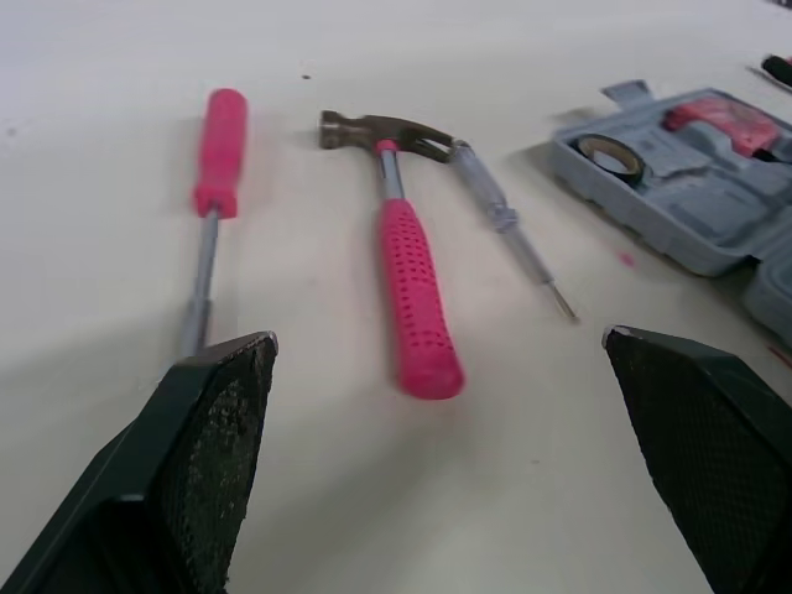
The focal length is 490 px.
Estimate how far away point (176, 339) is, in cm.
15.9
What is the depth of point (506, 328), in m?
0.186
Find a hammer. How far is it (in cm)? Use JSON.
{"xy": [430, 374], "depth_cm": 16.1}
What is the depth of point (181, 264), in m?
0.182
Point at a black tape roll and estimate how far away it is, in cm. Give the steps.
Pixel: (589, 145)
Endpoints: (582, 137), (642, 173)
Size in the image = sqrt((642 - 582)^2 + (173 - 137)^2) = 70 px
Real size ≈ 4.0 cm
Distance = focal length * real size / size in the image = 490 * 4.0 / 70 = 28.0 cm
